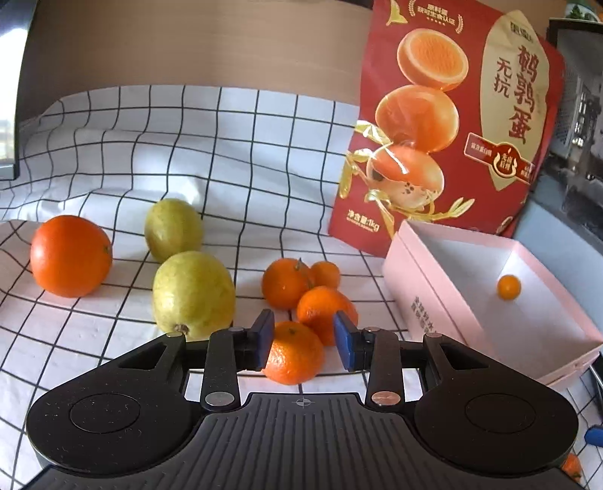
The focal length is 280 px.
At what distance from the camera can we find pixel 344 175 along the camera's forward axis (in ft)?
1.025

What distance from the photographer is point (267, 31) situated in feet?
0.856

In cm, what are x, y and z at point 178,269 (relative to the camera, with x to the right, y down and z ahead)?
(-7.7, 1.3, 16.5)

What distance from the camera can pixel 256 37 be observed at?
0.864 ft

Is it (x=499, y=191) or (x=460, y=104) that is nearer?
(x=460, y=104)

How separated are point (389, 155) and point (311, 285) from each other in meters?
0.161

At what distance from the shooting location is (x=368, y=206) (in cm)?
31.0

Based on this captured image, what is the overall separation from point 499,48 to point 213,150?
358 millimetres

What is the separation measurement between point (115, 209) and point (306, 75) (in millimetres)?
268

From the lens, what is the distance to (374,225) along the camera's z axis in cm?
31.3

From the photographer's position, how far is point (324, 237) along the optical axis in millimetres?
347

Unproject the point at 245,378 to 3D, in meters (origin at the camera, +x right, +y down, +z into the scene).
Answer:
(-0.037, 0.086, 0.169)

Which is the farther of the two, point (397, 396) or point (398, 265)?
point (398, 265)

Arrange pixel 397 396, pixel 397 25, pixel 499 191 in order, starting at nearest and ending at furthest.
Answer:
1. pixel 397 396
2. pixel 397 25
3. pixel 499 191

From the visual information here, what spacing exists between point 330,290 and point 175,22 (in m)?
0.354

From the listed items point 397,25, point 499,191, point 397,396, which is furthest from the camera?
point 499,191

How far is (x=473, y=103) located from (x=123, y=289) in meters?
0.383

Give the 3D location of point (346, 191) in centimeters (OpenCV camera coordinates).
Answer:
(5.1, -6.5, 32.0)

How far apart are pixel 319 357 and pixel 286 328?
0.027 m

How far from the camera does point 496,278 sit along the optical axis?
0.315 metres

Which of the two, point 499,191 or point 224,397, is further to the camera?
point 499,191

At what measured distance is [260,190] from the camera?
12.25 inches

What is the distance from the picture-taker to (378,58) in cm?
23.3
